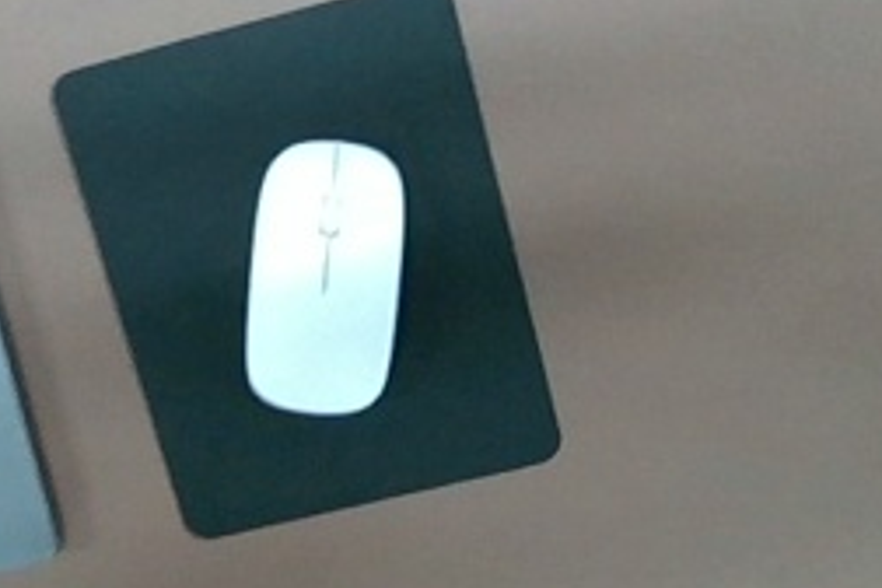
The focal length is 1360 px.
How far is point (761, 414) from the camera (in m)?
0.559
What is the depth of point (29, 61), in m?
0.541
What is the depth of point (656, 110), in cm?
53.5
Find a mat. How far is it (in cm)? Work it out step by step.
Pixel: (176, 358)
Endpoints: (247, 27), (372, 500)
Size in pixels = √((372 - 247)² + (500 - 27)²) = 489 px
True size ≈ 20.6 cm
Depth = focal length · true size / size in pixels = 1360 · 20.6 / 489 = 57.3 cm
